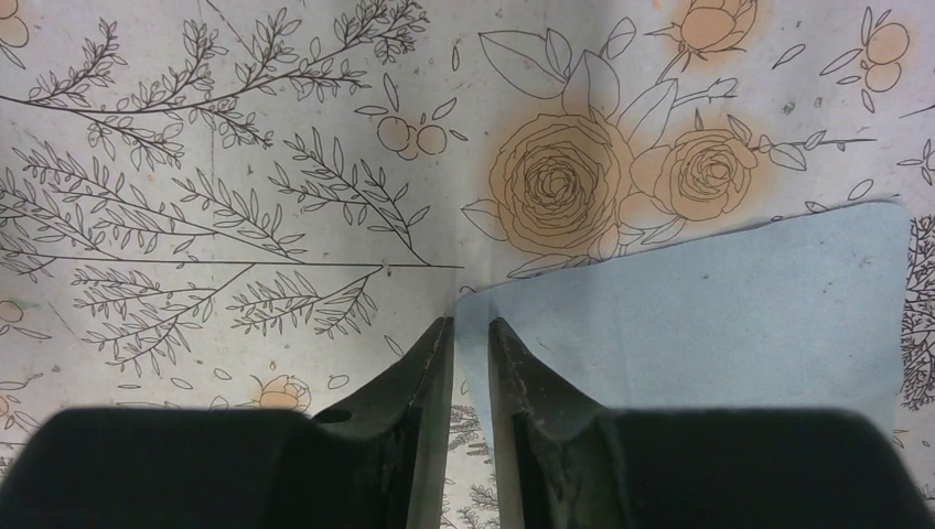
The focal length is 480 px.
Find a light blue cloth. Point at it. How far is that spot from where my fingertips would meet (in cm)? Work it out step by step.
Where the fingertips would meet: at (469, 328), depth ~ 14.9 cm
Light blue cloth: at (744, 319), depth ~ 15.0 cm
Ahead = object depth - fingertip depth = 15.0 - 14.9 = 0.1 cm
Right of the fingertips ~ 8.7 cm
Down from the fingertips ~ -0.3 cm
Distance = sqrt(ahead**2 + right**2 + down**2) = sqrt(0.1**2 + 8.7**2 + (-0.3)**2) = 8.7 cm
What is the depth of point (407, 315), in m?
0.15
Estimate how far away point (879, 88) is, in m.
0.12
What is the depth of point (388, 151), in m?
0.13
